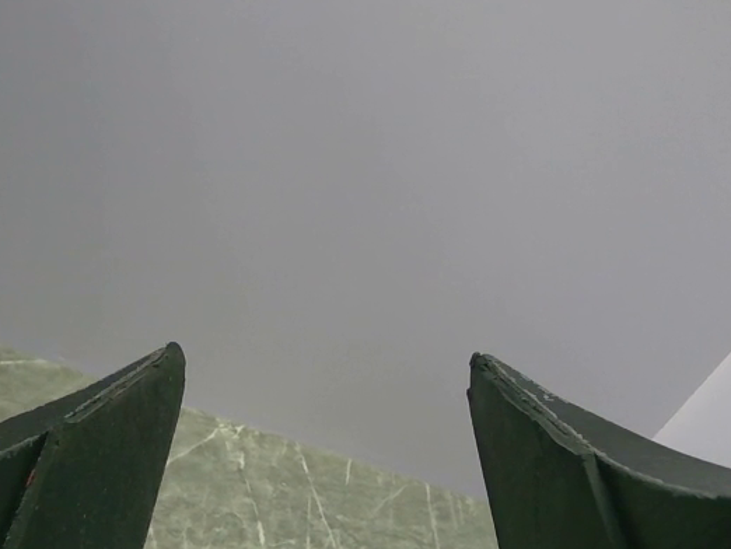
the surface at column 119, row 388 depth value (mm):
108
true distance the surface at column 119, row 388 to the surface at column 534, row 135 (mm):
649
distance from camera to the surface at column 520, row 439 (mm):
107
